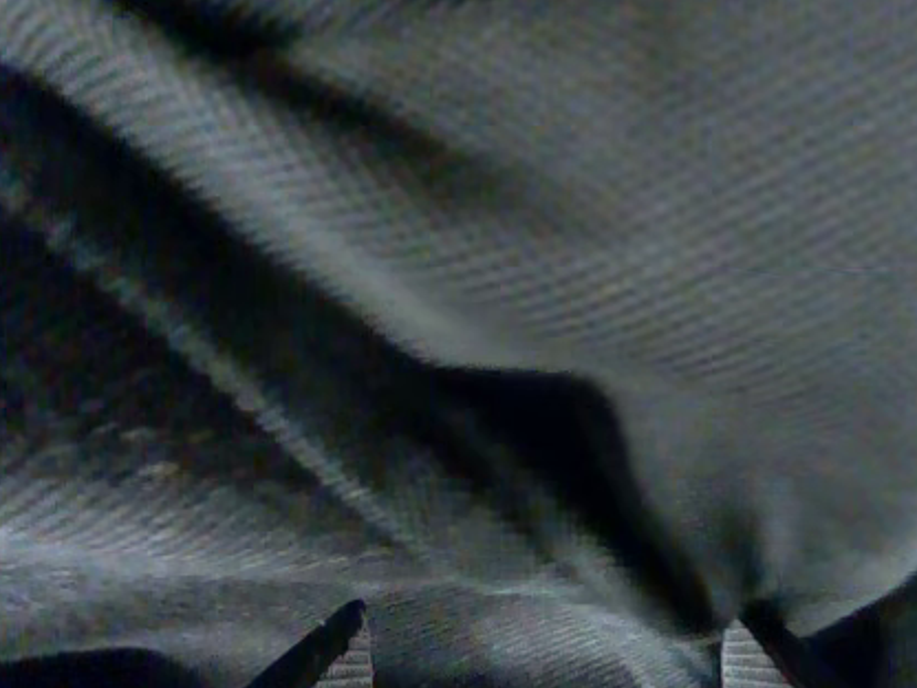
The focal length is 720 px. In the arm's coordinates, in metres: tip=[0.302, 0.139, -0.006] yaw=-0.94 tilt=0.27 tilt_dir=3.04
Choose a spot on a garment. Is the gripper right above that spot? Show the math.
Garment: pixel (563, 316)
Spot straight below the gripper: (569, 608)
Offset right in the picture: about -0.001 m
Offset up in the picture: about 0.046 m
Picture right, in the arm's axes = (cos(yaw), sin(yaw)) = (cos(-0.94), sin(-0.94)) = (0.590, -0.808)
Picture up, in the arm's axes = (-sin(yaw), cos(yaw)) = (0.808, 0.590)
Move = offset right * picture right + offset up * picture up = -0.001 * (0.590, -0.808) + 0.046 * (0.808, 0.590) = (0.037, 0.028) m
New position = tip + move = (0.302, 0.139) + (0.037, 0.028) = (0.339, 0.167) m
Length of the move = sqrt(0.037^2 + 0.028^2) = 0.046 m
Lined up (within 0.02 m)? 0.046 >= 0.02, so no
